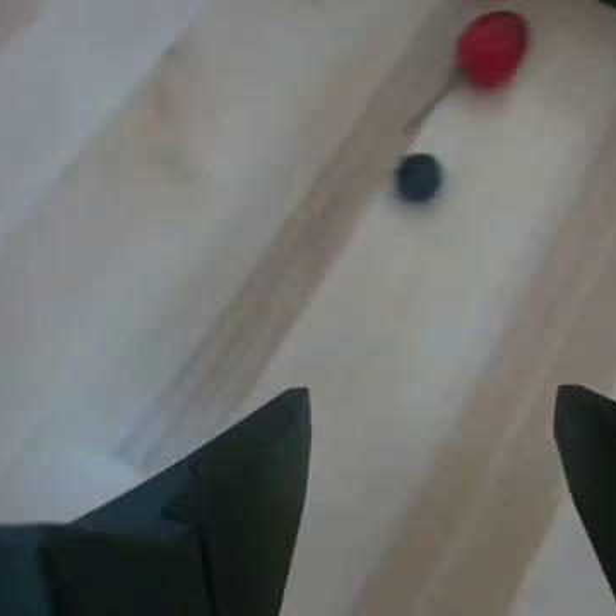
how far is the small red berry off the gripper centerline, left or right in centimetres? Just the number. Use signs: + is right.

2.5

How much distance separates the camera from the tiny dark ball in centimetres? Just the number.

17.3

up or down in the picture so the gripper points at the tiny dark ball

up

Where along the depth axis is the small red berry, counting from the camera in centimetres? Just the number.

17.5

